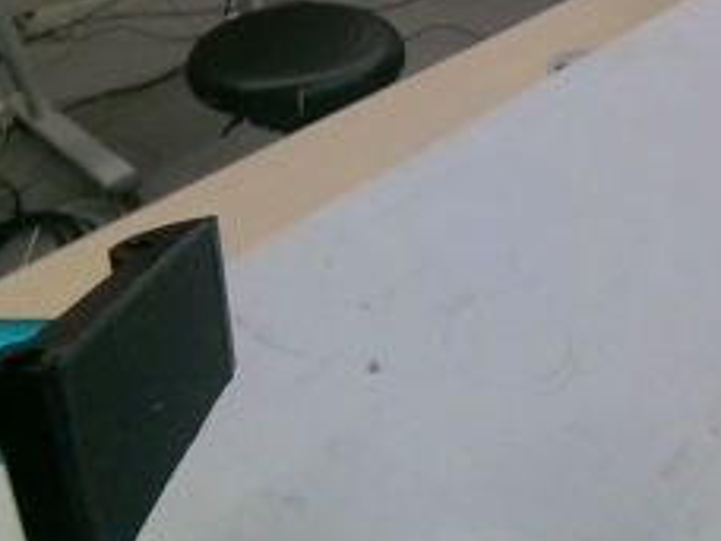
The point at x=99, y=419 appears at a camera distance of 0.07 m.
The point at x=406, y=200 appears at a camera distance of 0.34 m.
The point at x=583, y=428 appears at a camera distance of 0.24 m.
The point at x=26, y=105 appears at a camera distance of 1.60 m.
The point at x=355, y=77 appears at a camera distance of 0.93 m.
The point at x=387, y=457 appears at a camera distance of 0.24 m.
